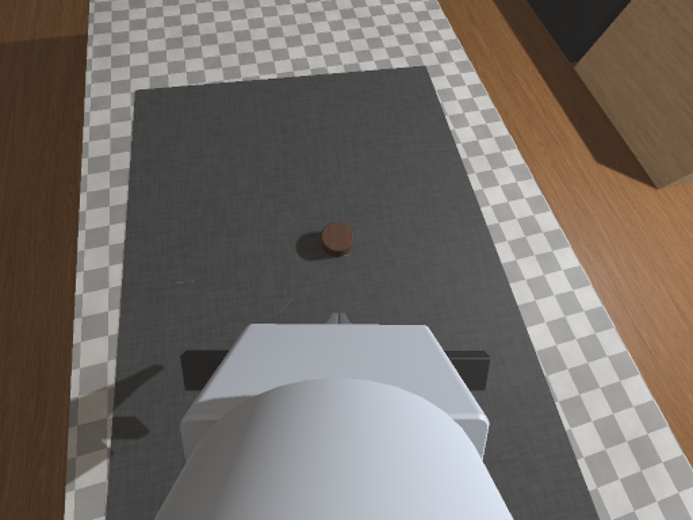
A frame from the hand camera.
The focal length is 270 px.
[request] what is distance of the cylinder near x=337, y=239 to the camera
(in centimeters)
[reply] 27.5 cm
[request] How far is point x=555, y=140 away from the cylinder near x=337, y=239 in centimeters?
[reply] 150.9 cm
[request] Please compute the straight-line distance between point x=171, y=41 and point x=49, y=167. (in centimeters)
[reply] 117.7 cm
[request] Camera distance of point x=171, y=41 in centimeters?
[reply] 37.9 cm
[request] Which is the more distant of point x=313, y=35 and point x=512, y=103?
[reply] point x=512, y=103
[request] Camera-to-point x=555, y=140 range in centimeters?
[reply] 127.1 cm
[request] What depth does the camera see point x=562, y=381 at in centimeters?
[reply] 26.3 cm
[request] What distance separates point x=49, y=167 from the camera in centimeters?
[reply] 107.9 cm
